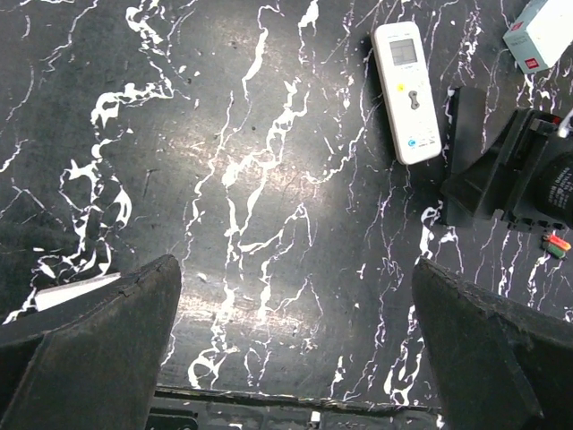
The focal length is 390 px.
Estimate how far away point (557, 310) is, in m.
0.511
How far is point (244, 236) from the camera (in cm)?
33.7
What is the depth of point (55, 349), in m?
0.074
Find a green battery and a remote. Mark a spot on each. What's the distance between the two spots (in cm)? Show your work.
Green battery: at (549, 246), depth ≈ 48.8 cm
Remote: at (401, 62), depth ≈ 36.2 cm
Difference in the image plane ≈ 28.7 cm
Depth difference = 48.8 - 36.2 = 12.6 cm
Distance = √(difference in the image plane² + depth difference²) = √(28.7² + 12.6²) = 31.3 cm
